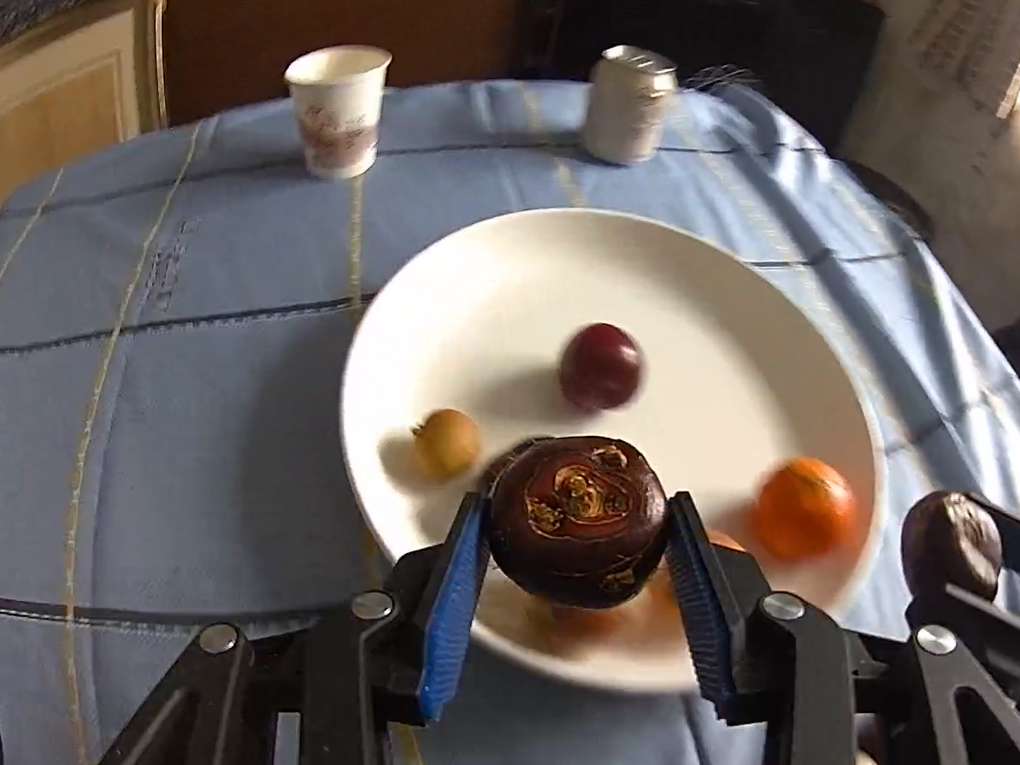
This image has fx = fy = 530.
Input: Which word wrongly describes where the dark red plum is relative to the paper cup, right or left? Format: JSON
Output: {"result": "left"}
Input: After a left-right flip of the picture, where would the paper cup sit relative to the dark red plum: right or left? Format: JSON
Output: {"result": "right"}
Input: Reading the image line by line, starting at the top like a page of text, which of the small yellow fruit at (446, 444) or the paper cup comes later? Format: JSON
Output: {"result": "the small yellow fruit"}
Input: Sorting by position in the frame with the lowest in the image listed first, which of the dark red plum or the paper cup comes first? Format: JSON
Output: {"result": "the dark red plum"}
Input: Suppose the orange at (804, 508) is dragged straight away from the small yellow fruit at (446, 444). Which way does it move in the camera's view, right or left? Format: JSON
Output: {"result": "right"}
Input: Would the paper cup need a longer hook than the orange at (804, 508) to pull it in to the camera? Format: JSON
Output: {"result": "yes"}
